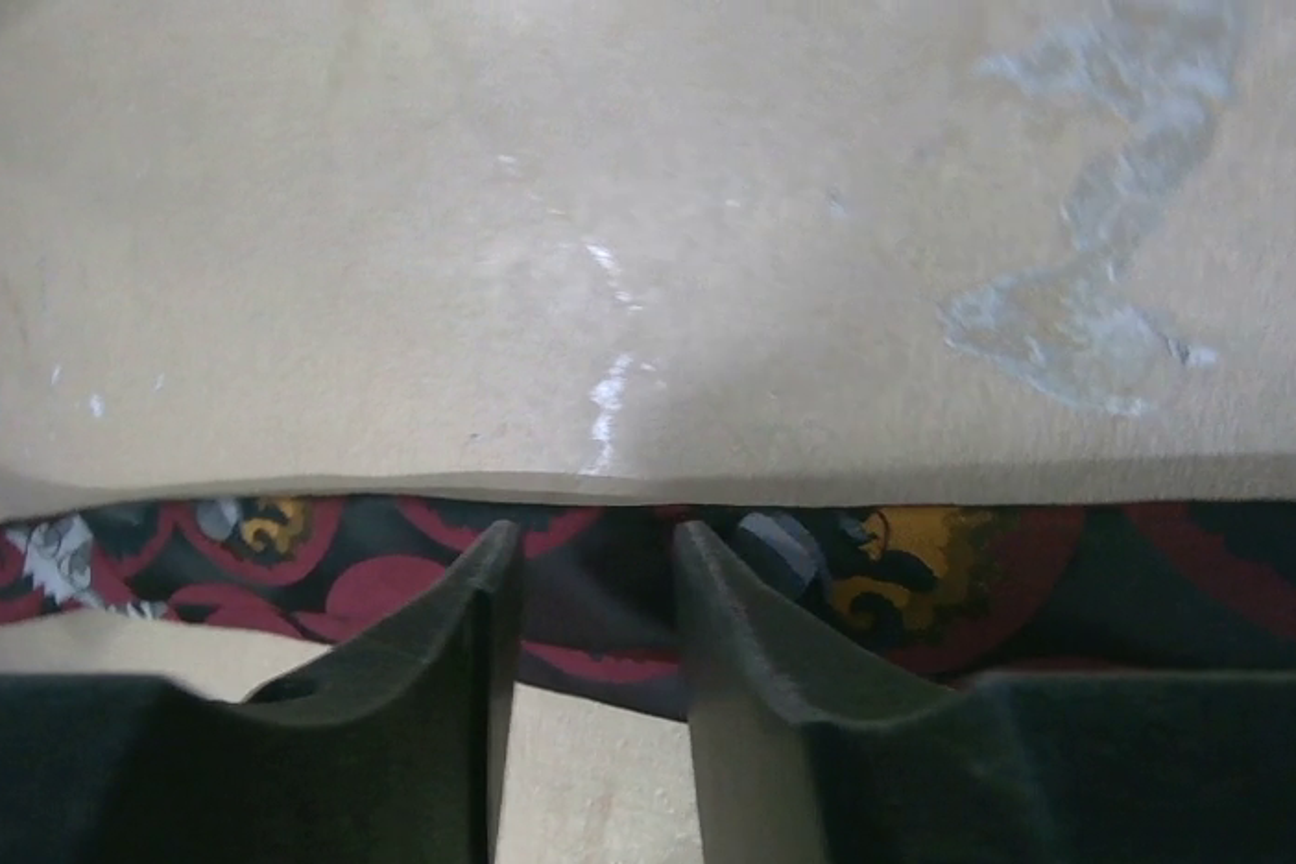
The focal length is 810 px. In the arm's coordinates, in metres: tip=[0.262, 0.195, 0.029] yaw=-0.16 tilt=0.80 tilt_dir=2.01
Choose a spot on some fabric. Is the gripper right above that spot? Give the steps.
Fabric: at (1138, 586)
Going straight down, the gripper lands at: (641, 512)
Offset right in the picture ≈ 0.086 m
Offset up in the picture ≈ 0.003 m
Picture right, in the arm's axes = (cos(yaw), sin(yaw)) = (cos(-0.16), sin(-0.16)) = (0.987, -0.159)
Picture up, in the arm's axes = (-sin(yaw), cos(yaw)) = (0.159, 0.987)
Move = offset right * picture right + offset up * picture up = 0.086 * (0.987, -0.159) + 0.003 * (0.159, 0.987) = (0.085, -0.011) m
Target = tip + move = (0.262, 0.195) + (0.085, -0.011) = (0.347, 0.184) m
Length of the move = sqrt(0.085^2 + (-0.011)^2) = 0.086 m
Lined up (within 0.02 m)? 0.086 >= 0.02, so no
